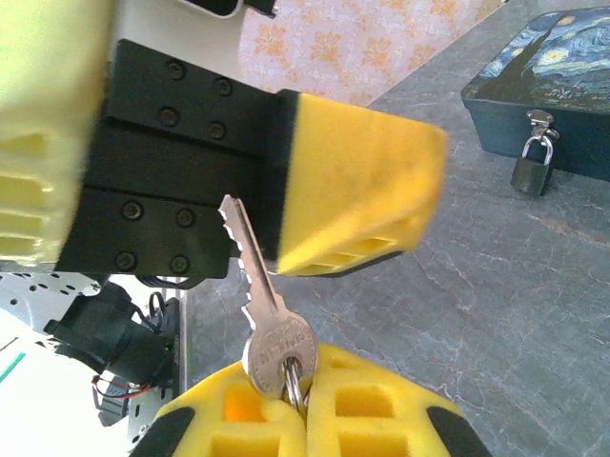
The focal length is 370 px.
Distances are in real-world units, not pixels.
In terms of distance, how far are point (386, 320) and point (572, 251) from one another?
0.516ft

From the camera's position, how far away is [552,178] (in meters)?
0.34

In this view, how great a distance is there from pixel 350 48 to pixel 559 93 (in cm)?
41.5

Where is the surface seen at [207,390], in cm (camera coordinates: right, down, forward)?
(-1.9, 3.1, 6.9)

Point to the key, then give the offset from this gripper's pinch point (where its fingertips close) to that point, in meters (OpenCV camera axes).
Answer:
(272, 319), offset (-0.008, -0.016, -0.017)

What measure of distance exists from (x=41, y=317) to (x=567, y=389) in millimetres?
432

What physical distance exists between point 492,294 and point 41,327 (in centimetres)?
40.5

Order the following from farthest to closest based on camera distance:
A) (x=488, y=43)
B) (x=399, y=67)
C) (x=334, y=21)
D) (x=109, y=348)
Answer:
(x=399, y=67), (x=334, y=21), (x=488, y=43), (x=109, y=348)

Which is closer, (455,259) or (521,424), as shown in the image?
(521,424)

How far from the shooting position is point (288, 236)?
0.362ft

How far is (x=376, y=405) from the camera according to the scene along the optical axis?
72 mm

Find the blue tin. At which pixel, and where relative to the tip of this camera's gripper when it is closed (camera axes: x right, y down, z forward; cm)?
(548, 81), offset (20.0, -15.6, 21.5)

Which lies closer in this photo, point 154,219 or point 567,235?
point 154,219

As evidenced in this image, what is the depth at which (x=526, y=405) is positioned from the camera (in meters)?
0.24

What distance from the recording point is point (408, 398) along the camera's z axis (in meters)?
0.07

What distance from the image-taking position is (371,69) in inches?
26.13

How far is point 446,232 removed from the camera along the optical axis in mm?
363

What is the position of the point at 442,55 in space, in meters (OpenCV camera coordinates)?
(0.210, -0.267, 0.581)

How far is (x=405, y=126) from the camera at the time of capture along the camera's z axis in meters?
0.08
